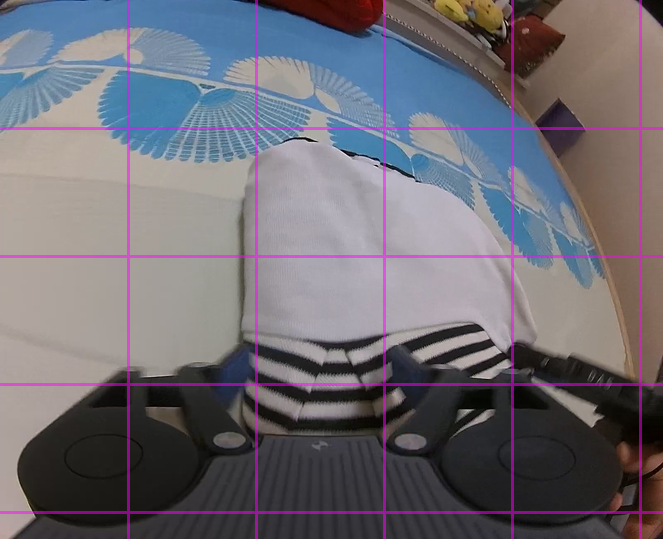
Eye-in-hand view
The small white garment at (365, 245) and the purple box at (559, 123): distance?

1.499 m.

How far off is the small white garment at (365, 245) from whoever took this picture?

0.184 m.

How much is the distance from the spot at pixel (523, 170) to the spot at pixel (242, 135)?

0.728 m.

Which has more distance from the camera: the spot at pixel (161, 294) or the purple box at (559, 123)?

The purple box at (559, 123).

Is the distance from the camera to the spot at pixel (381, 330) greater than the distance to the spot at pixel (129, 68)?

No.

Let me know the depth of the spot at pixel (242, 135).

0.306 m.

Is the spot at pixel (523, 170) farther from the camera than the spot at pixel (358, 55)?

Yes.

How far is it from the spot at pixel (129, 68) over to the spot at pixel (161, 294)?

0.329 m.

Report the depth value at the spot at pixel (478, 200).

0.464 m.

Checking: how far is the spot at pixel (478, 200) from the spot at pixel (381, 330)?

0.406 m.

